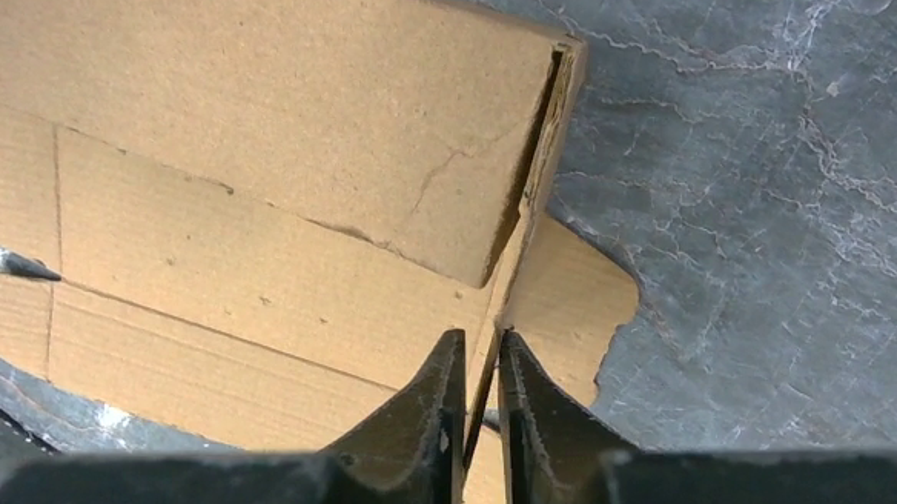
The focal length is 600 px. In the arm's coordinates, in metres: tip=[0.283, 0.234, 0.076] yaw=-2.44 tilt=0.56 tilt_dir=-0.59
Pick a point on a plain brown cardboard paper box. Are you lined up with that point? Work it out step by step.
Plain brown cardboard paper box: pixel (278, 160)
Going straight down, the gripper lands at: (510, 269)
Error right in the image ≈ -0.037 m
Error up in the image ≈ 0.048 m
Image right, in the arm's axes = (cos(yaw), sin(yaw)) = (cos(-2.44), sin(-2.44)) = (-0.764, -0.645)
Image up, in the arm's axes = (-sin(yaw), cos(yaw)) = (0.645, -0.764)
Move = error right × image right + error up × image up = -0.037 × (-0.764, -0.645) + 0.048 × (0.645, -0.764) = (0.059, -0.013) m
Target = tip + move = (0.283, 0.234) + (0.059, -0.013) = (0.342, 0.221) m
Distance to move = √(0.059² + (-0.013)²) = 0.060 m
Lined up (within 0.02 m)? 0.060 ≥ 0.02, so no
